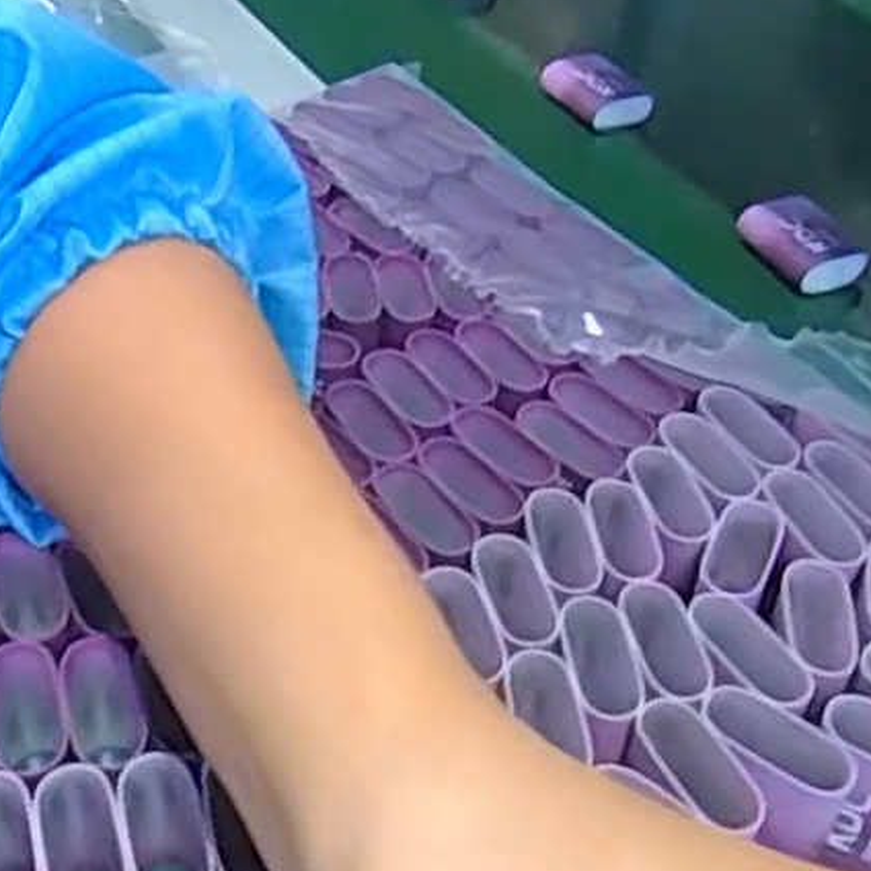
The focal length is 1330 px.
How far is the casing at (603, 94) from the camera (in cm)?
59.2
